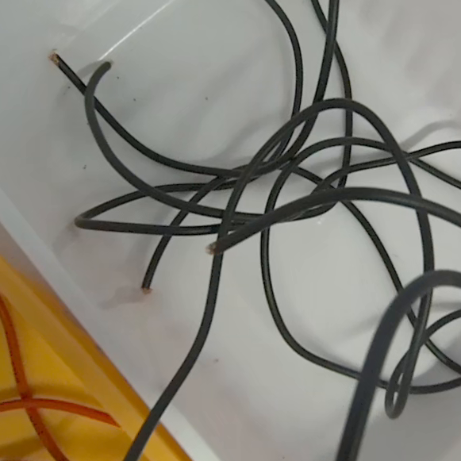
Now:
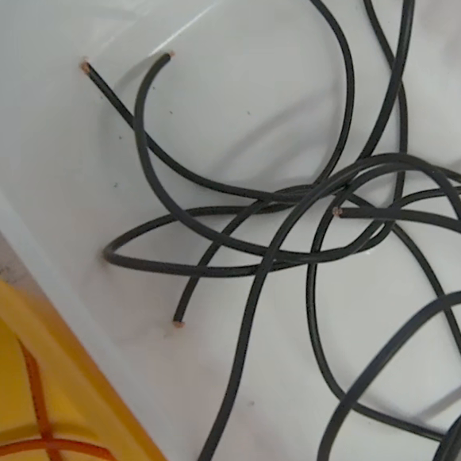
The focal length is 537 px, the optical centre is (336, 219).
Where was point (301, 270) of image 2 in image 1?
[256, 236]
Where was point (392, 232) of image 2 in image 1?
[341, 204]
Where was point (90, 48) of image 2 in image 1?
[59, 40]
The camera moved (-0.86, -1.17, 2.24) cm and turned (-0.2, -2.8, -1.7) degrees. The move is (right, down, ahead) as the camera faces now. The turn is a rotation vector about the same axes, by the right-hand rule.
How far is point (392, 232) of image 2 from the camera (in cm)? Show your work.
Same point in image 1: (341, 204)
Lens distortion: small
With the camera's turn undone = (341, 204) rotated by (0.2, 2.8, 1.7) degrees = (368, 203)
Shift in y = 203 - 232 = -29 px
Pixels from centre = 203 - 219 = -16 px
Depth = (focal length × move down - pixels from centre × move ahead) / shift = (537 × (-1.17) - (-16) × 2.24) / (-29) = (-628.29 - (-35.84)) / (-29) = -592.45 / (-29) = 20.4 cm
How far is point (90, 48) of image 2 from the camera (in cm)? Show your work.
Same point in image 1: (59, 40)
Lens distortion: small, but non-square pixels can throw off triangulation
Estimated depth ≈ 18.3 cm
